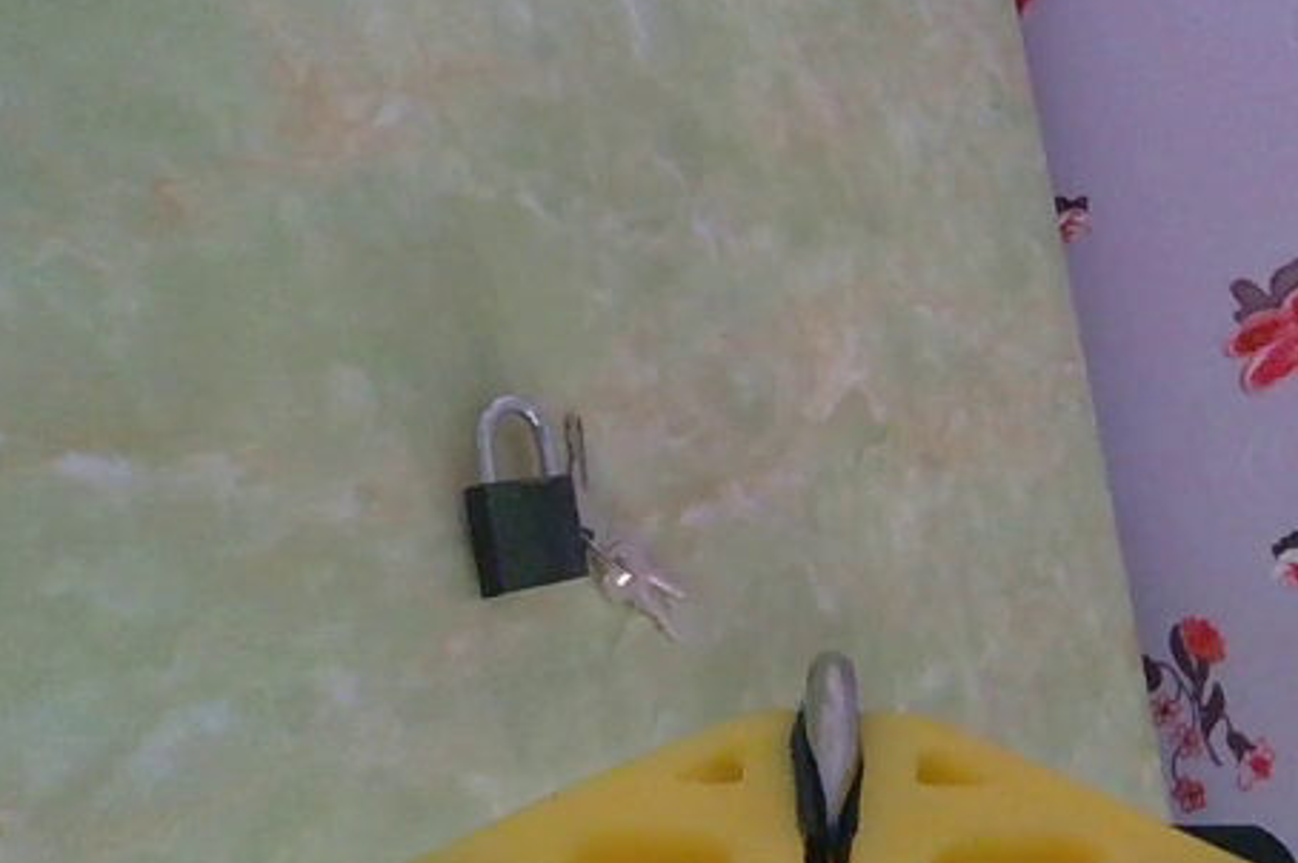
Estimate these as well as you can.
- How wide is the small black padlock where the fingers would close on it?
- The small black padlock is approximately 3.0 cm in width.
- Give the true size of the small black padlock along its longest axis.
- The longest visible dimension of the small black padlock is 4.8 cm.
